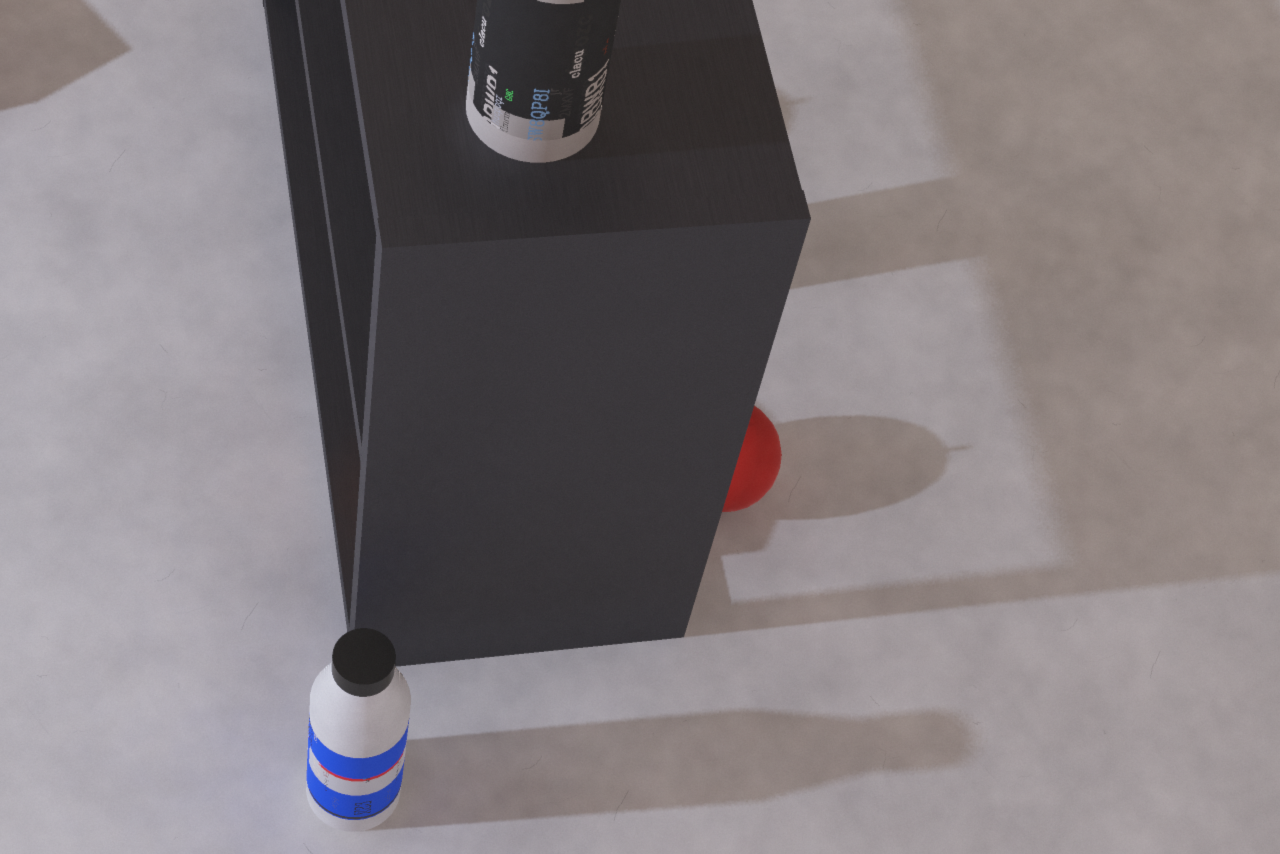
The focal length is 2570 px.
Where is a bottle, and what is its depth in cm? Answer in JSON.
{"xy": [357, 733], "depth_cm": 123.6}
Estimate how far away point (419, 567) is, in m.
1.292
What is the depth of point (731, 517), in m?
1.458
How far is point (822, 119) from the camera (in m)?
1.625
